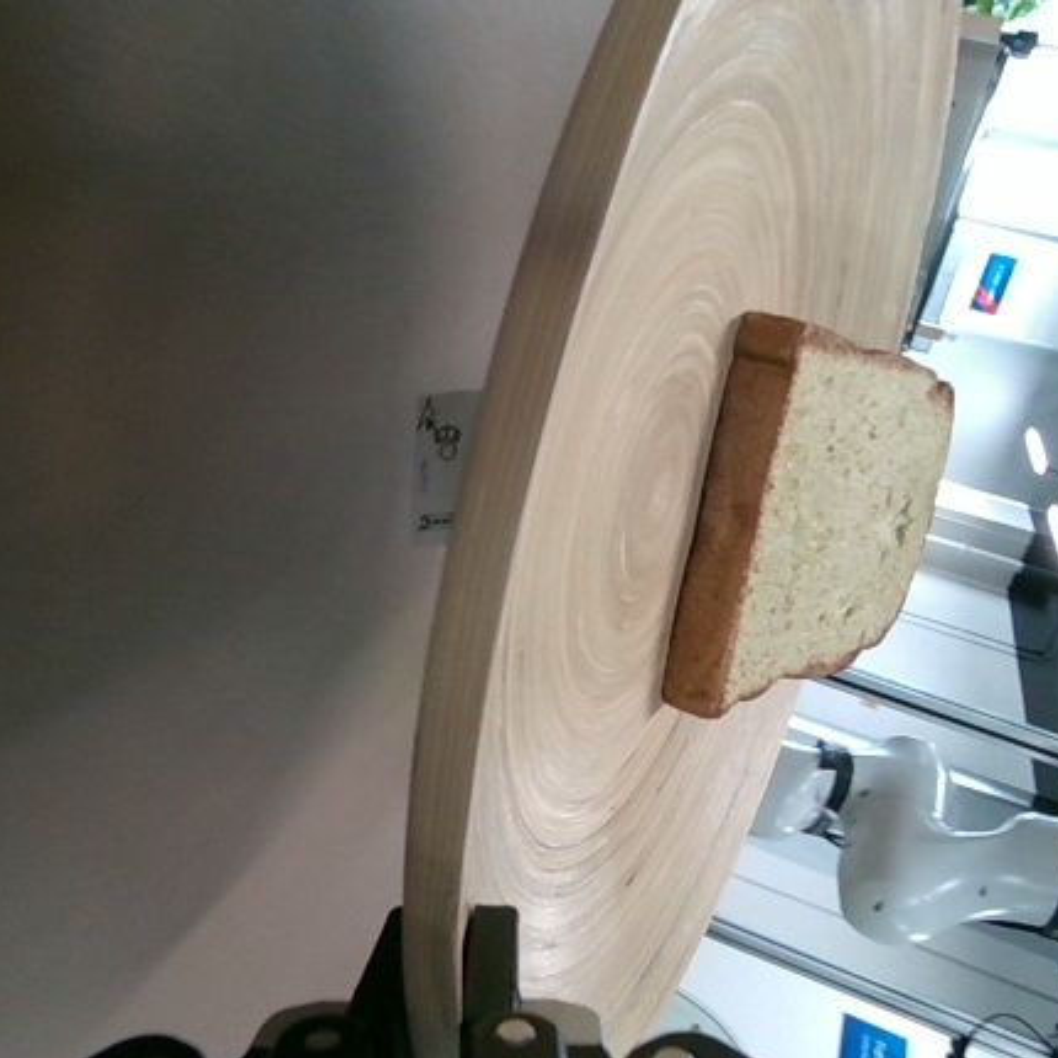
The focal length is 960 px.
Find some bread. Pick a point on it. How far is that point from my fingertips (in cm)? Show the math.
Where the fingertips would meet: at (449, 961), depth ~ 16.4 cm
Bread: at (832, 429), depth ~ 24.3 cm
Forward = object depth - fingertip depth = 24.3 - 16.4 = 7.9 cm
Right of the fingertips ~ 9.3 cm
Down from the fingertips ~ -10.6 cm
Total distance = sqrt(forward**2 + right**2 + down**2) = sqrt(7.9**2 + 9.3**2 + (-10.6)**2) = 16.2 cm
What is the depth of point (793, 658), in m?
0.276
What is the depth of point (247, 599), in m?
0.287
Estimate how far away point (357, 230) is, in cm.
27.7
